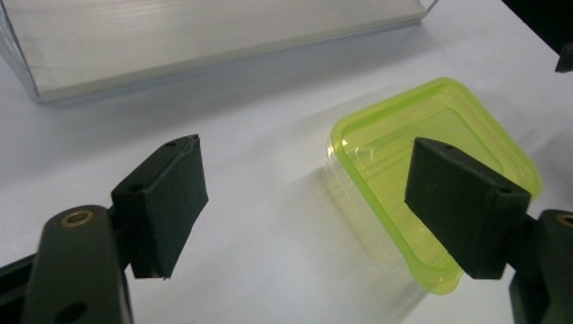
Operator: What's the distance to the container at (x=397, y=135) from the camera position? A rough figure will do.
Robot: Its depth is about 25 cm.
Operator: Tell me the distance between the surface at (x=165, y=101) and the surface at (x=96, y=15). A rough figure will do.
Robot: 8 cm or so.
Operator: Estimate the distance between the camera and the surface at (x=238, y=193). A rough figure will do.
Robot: Close to 20 cm.
